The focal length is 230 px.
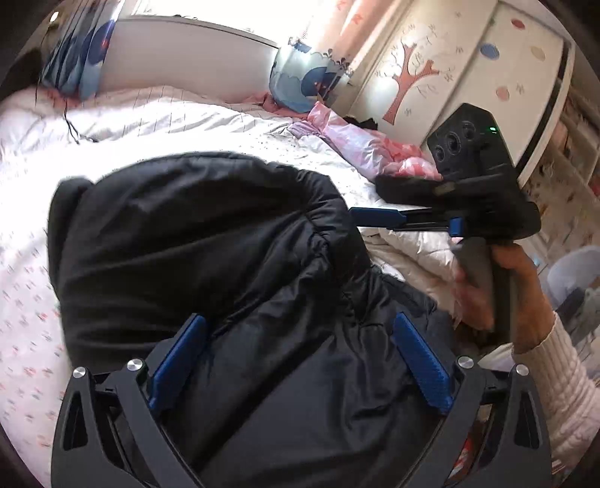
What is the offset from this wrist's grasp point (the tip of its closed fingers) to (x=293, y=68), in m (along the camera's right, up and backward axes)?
(-0.036, 0.951, -0.769)

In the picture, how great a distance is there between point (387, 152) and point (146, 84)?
3.714ft

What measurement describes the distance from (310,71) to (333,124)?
38.7cm

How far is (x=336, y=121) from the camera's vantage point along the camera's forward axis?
91.9cm

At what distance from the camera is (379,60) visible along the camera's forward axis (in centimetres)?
114.5

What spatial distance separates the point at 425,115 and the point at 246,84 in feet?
3.48

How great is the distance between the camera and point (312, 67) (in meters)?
0.93

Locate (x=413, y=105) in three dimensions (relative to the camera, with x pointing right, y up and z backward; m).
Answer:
(0.719, 0.929, -1.130)

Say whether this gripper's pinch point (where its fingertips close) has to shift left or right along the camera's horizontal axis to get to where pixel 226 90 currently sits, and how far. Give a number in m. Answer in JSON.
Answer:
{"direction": "left", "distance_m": 0.358}

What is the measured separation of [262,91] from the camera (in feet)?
3.30

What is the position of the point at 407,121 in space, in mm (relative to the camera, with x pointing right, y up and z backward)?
(687, 833, -1202)

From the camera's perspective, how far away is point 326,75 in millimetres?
1006

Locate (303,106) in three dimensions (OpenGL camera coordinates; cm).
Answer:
(1.8, 79.7, -110.2)

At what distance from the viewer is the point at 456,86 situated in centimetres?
87.4

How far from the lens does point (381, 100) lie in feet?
4.15

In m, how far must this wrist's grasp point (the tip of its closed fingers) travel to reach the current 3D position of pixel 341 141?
0.96

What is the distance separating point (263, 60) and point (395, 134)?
3.071 ft

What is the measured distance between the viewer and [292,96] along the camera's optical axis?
3.351 ft

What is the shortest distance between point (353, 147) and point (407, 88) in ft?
2.62

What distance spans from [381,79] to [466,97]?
602 millimetres

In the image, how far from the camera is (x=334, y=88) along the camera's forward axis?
113.6cm
